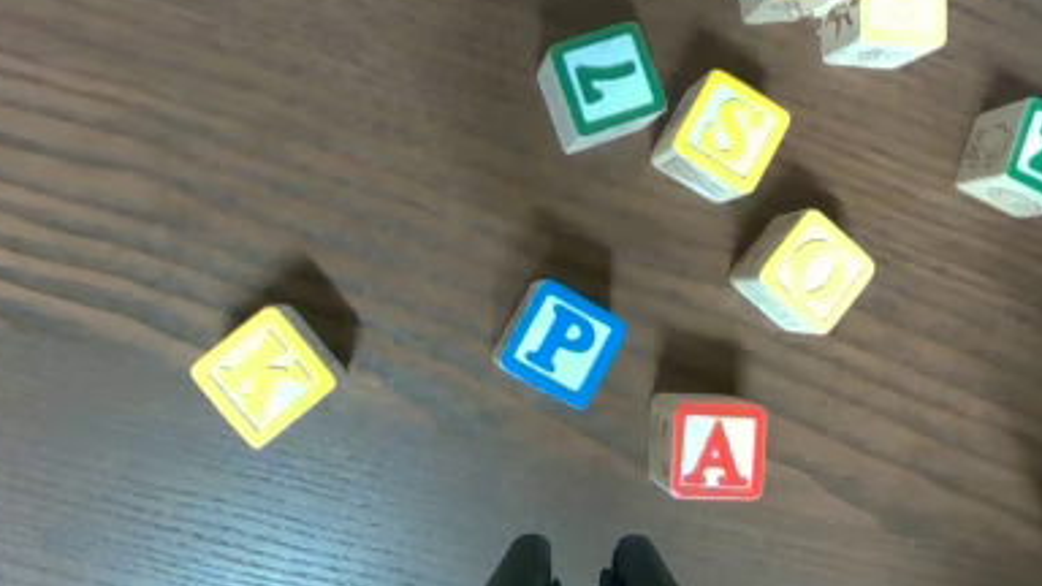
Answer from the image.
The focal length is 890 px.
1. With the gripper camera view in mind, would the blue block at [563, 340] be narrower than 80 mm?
yes
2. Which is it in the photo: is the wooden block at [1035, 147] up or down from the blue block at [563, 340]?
up
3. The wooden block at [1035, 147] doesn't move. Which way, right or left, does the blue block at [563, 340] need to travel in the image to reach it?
right
